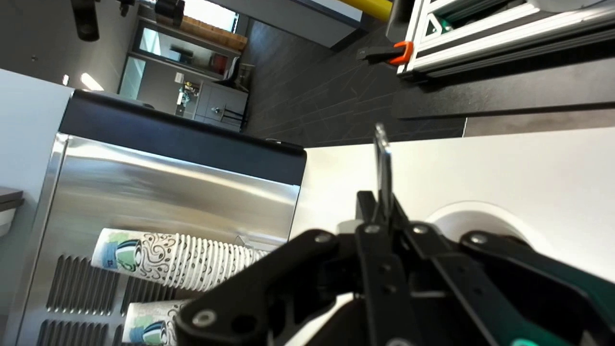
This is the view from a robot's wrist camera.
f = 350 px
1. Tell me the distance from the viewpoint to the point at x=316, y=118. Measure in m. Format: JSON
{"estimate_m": 3.368}
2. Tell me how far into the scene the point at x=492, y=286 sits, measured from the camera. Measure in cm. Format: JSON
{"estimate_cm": 9.1}
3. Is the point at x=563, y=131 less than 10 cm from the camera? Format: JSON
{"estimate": false}
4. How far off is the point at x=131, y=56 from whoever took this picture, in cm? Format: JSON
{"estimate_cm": 597.9}
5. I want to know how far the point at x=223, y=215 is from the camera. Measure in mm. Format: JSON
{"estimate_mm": 700}
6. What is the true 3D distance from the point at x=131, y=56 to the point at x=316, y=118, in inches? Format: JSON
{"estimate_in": 169.5}
